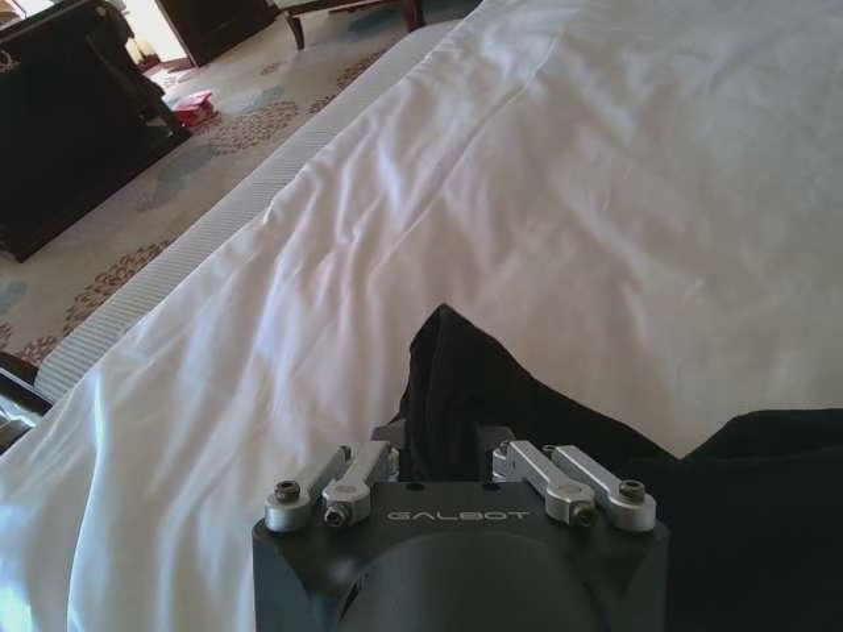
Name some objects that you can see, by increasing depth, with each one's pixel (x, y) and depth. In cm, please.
1. white bed sheet: [640, 200], 44.5 cm
2. black cabinet: [79, 120], 272.5 cm
3. red box: [192, 109], 313.1 cm
4. patterned carpet: [264, 88], 325.9 cm

